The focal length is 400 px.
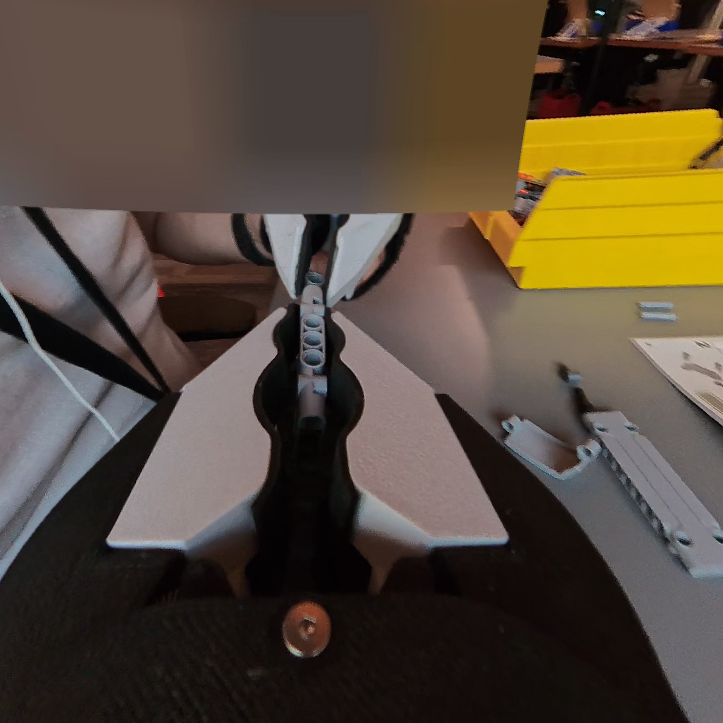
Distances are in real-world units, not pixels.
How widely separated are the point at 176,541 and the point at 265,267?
1.894 metres

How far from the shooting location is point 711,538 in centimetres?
20.3

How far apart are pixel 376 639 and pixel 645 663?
0.111 feet

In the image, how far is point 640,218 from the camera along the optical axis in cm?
33.7

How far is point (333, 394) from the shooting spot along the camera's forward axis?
4.44 inches

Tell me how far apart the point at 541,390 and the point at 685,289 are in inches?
8.11

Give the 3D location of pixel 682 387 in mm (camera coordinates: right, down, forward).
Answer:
(199, 15, 285)

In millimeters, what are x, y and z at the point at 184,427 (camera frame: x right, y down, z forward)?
(-38, 14, 82)

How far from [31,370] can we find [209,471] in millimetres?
155

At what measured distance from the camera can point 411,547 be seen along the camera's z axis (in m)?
0.067

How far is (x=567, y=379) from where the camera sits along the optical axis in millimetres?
289

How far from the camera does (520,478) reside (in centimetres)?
7.9

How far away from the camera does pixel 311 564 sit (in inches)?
6.28

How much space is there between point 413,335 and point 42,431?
0.251m

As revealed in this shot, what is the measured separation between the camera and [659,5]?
267.2 centimetres

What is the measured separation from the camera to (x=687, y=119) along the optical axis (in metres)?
0.475

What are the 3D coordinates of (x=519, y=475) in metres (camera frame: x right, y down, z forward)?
(0.028, 0.021, 0.080)

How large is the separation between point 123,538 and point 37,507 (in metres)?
0.164
